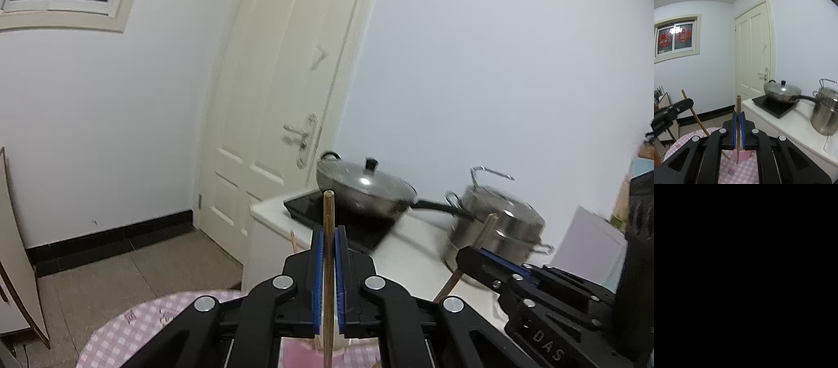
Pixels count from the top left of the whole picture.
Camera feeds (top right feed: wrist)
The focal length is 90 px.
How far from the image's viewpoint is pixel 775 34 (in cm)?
80.2

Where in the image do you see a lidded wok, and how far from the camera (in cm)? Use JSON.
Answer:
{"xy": [782, 90], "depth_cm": 64.7}

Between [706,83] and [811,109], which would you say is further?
[706,83]

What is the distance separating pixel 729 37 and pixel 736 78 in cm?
88.9

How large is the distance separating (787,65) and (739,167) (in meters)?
0.93

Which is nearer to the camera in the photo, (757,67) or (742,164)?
(742,164)

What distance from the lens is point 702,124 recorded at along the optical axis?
146.8cm

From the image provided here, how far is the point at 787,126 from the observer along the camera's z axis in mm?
450

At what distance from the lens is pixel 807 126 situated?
41.8 cm

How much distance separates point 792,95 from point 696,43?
1610 millimetres

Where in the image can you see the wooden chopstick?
(695, 114)

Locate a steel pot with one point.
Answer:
(831,113)

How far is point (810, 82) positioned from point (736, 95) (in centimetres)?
150.8

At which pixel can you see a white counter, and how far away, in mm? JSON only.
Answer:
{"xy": [787, 127], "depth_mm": 439}

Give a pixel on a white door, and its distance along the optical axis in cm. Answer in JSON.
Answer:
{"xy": [752, 56], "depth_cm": 123.3}

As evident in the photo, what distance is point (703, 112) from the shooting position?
1651mm

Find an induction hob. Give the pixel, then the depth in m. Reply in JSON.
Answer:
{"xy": [773, 106], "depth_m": 0.597}

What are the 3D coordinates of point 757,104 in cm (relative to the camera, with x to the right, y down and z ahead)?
(8.8, 8.9, 64.1)

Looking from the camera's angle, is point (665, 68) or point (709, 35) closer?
point (665, 68)

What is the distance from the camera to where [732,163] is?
0.961ft

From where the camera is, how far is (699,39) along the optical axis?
1.19 metres

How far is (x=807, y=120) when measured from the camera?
1.563ft

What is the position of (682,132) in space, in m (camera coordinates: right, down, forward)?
(-1.150, 0.752, 1.183)
